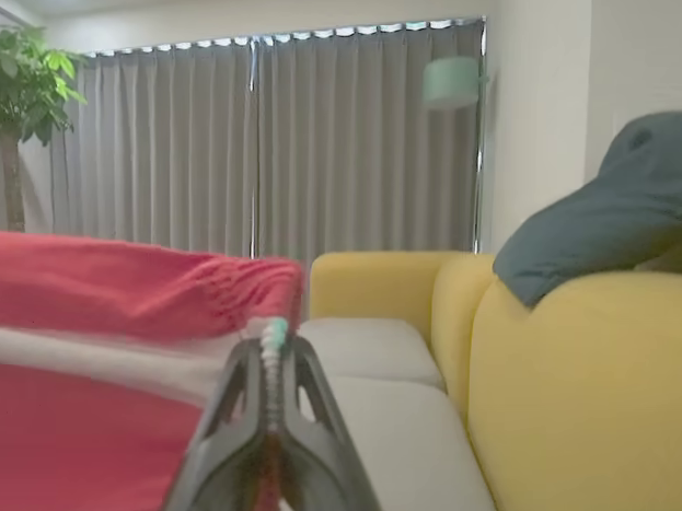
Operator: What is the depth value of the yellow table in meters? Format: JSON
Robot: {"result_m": null}
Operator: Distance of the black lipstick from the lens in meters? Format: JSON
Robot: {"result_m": null}
